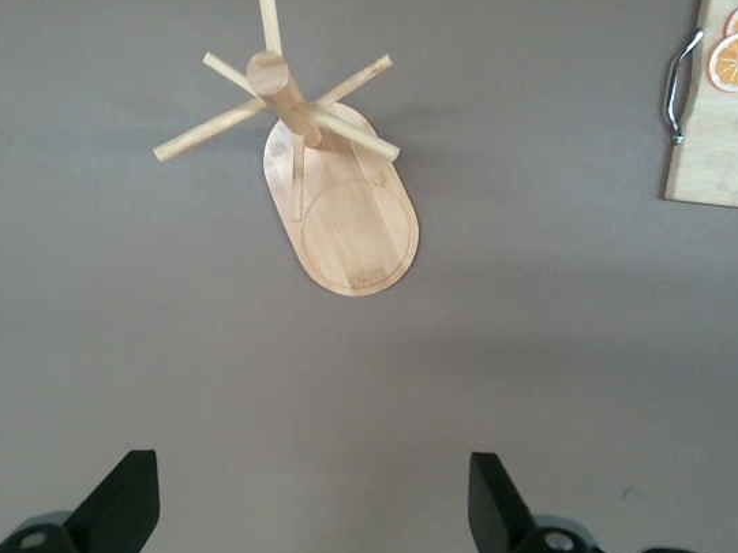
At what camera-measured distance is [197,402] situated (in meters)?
0.62

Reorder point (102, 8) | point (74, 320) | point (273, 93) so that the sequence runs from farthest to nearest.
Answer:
1. point (74, 320)
2. point (102, 8)
3. point (273, 93)

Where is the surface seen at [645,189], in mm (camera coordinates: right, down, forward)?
(306, -97, 597)

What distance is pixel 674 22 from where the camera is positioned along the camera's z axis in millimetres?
574

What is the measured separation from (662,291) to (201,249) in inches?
20.74

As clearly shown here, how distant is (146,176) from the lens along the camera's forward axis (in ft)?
1.91

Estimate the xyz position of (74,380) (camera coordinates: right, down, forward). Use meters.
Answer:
(-0.350, 0.123, 0.609)

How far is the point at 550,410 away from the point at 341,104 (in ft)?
1.39

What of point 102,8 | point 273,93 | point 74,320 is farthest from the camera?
point 74,320

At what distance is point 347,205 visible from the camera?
1.907 ft

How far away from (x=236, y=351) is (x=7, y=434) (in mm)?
303

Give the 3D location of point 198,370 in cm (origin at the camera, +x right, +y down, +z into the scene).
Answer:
(-20.1, 11.1, 61.2)

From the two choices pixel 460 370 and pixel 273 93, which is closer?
pixel 273 93

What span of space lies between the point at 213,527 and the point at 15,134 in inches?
20.26

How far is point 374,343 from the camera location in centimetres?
61.2

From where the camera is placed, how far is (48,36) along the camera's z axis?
558mm

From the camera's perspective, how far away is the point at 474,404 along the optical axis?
62.5cm

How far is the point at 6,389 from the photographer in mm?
609

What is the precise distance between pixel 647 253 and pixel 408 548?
0.45 meters

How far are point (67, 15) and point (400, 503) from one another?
670 millimetres

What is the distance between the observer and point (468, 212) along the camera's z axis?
1.954 feet

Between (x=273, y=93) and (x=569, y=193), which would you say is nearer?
(x=273, y=93)

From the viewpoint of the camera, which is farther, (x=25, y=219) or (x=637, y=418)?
(x=637, y=418)
